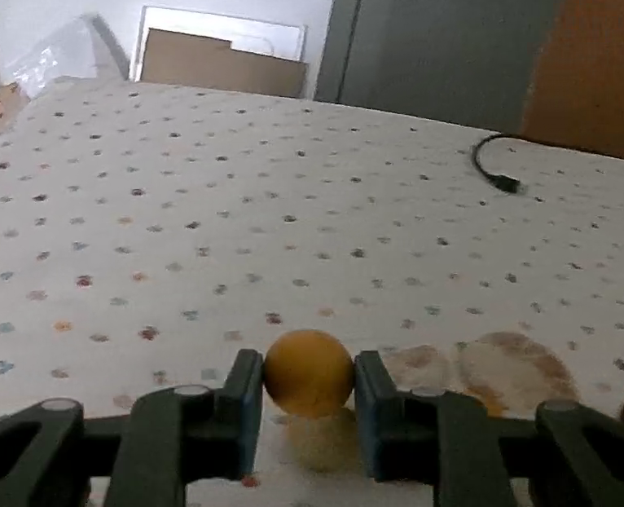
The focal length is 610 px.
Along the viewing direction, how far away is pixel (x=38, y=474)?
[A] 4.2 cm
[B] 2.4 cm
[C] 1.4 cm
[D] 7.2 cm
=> D
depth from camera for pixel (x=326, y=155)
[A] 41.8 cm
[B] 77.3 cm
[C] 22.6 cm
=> A
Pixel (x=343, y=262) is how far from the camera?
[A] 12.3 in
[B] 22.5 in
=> A
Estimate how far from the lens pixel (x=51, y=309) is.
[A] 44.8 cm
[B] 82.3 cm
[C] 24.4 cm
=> C
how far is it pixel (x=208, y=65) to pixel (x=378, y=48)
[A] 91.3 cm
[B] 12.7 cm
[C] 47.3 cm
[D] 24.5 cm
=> C
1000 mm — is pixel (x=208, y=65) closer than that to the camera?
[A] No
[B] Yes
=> A
